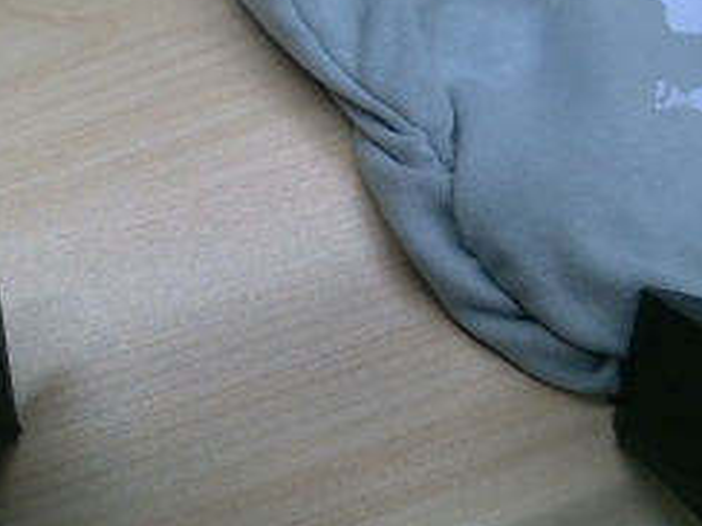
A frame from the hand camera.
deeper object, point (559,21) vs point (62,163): Point (559,21)
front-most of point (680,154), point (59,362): Point (59,362)
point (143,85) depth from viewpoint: 12 cm
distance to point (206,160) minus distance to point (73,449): 3 cm
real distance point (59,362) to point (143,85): 6 cm
